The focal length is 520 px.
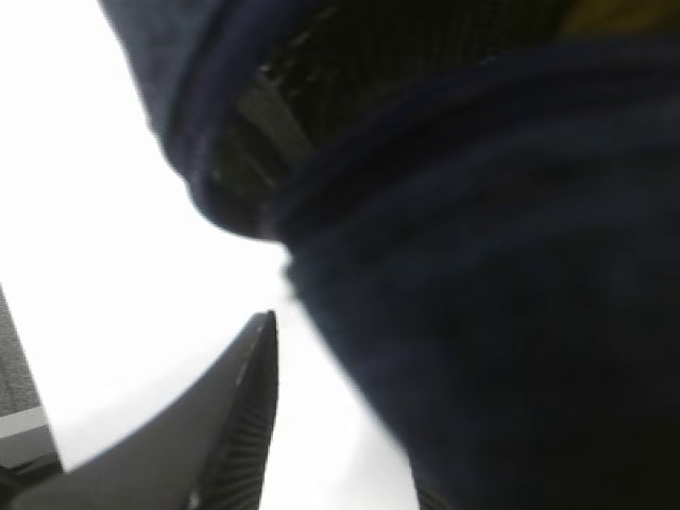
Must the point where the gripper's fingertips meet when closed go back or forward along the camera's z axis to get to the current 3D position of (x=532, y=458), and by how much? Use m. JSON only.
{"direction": "back", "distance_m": 0.056}

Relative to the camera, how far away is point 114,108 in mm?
232

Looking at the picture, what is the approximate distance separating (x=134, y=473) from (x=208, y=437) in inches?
0.43

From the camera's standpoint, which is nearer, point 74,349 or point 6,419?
point 74,349

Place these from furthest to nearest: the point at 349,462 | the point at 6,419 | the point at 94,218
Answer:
the point at 6,419
the point at 94,218
the point at 349,462

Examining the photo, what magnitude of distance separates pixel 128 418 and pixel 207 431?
0.13 m

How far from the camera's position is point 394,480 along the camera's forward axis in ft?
0.54

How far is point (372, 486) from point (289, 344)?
52mm

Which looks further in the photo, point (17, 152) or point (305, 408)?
point (17, 152)

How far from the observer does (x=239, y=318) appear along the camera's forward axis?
0.617 feet

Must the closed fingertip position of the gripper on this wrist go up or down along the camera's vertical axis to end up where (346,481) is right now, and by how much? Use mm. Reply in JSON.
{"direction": "down", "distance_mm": 53}

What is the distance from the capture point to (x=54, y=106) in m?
0.24

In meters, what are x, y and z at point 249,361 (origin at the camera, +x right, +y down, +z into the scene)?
(-0.016, 0.022, 0.091)

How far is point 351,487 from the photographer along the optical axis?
16.6 centimetres

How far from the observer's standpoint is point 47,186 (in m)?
0.23

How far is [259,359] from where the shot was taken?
95 millimetres

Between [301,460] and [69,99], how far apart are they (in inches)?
7.41

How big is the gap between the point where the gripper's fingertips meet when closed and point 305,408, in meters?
0.06

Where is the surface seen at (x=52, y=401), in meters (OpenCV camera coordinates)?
(-0.105, 0.060, 0.191)

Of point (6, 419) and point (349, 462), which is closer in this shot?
point (349, 462)

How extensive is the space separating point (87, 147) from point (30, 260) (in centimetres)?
5.3

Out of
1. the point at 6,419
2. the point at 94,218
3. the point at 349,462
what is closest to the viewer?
the point at 349,462

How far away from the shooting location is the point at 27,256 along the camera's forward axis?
21.6 cm

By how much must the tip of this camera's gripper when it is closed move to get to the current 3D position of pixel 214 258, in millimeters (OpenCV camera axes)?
(-48, -17, 77)

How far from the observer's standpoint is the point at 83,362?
19.4cm

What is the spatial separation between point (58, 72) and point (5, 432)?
499 mm

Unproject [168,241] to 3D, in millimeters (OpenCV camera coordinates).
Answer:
(-68, 2, 204)
